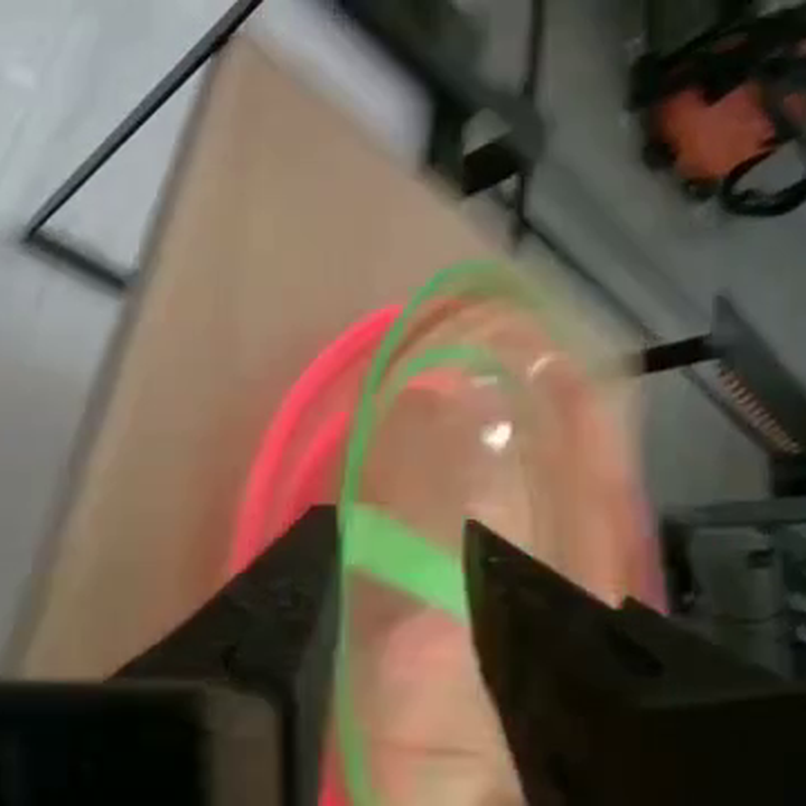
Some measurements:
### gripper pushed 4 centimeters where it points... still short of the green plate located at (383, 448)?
yes

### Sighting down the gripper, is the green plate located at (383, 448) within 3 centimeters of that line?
yes

